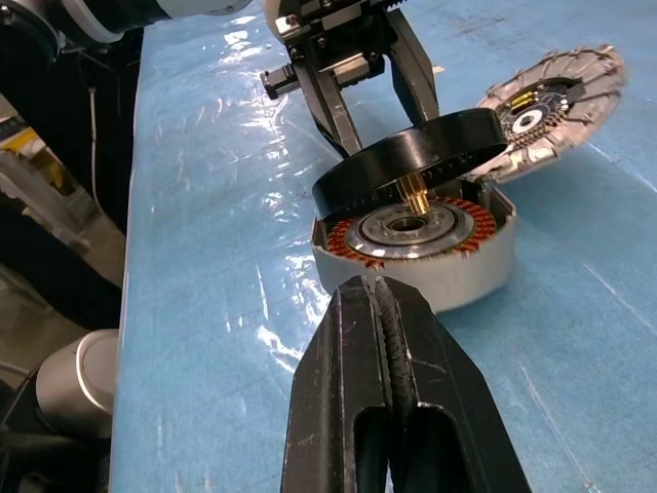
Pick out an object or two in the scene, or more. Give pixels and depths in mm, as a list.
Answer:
- motor housing (451, 282): 146 mm
- brass shaft (412, 190): 173 mm
- lid (558, 98): 194 mm

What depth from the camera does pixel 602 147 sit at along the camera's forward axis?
0.24 metres

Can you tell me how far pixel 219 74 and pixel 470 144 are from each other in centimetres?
39.6

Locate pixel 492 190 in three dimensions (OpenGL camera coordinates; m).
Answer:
(0.078, 0.027, -0.184)

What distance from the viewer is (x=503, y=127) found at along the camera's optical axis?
0.21 m

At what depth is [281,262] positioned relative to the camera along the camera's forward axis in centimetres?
23.6

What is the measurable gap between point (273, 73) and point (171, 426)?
7.05 inches

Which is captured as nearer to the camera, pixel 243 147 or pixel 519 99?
pixel 519 99

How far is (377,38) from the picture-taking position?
8.02 inches

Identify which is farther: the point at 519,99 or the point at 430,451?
the point at 519,99

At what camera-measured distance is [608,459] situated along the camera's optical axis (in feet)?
0.46

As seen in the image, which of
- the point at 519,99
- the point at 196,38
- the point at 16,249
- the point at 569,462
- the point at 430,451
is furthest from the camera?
the point at 16,249

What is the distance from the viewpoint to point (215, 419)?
179 millimetres

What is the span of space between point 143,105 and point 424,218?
39.4cm

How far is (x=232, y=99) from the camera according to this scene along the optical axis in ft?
1.34

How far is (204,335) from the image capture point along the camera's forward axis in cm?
21.3

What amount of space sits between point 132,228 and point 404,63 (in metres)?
0.22

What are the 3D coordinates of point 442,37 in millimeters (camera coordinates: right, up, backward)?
(122, 212, -400)
